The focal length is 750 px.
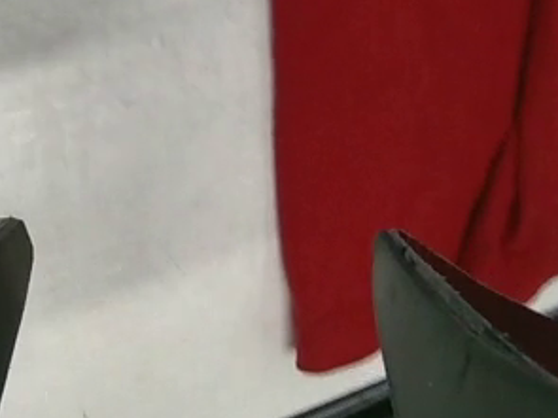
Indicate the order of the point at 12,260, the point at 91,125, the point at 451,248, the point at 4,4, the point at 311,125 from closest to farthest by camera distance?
the point at 12,260, the point at 4,4, the point at 91,125, the point at 311,125, the point at 451,248

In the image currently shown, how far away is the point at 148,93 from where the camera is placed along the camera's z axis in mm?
248

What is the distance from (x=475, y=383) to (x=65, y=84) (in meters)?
0.179

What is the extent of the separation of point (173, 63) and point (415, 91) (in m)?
0.099

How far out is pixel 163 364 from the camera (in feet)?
0.976

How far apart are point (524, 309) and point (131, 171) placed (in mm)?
176

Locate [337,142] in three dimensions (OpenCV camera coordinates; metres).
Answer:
(0.022, -0.025, 0.283)

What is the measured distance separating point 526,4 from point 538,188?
86 mm

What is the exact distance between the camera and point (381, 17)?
10.54 inches

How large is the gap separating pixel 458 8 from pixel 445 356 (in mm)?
209

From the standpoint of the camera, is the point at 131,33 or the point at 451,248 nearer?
the point at 131,33

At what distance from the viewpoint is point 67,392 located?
0.922 ft

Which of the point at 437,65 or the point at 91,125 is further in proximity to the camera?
the point at 437,65

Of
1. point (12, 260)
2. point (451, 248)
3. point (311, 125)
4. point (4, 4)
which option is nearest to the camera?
point (12, 260)

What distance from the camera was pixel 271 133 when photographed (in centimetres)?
27.7

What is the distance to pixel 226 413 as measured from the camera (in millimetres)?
325

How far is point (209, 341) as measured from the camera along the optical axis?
304mm

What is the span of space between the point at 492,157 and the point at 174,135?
14.6cm

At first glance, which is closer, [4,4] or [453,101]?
[4,4]

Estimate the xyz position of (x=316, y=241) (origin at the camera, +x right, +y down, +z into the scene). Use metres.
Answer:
(0.015, 0.012, 0.300)

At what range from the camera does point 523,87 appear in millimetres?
319

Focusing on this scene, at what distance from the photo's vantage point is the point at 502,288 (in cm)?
35.6

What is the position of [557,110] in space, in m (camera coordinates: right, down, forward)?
(0.121, -0.044, 0.332)
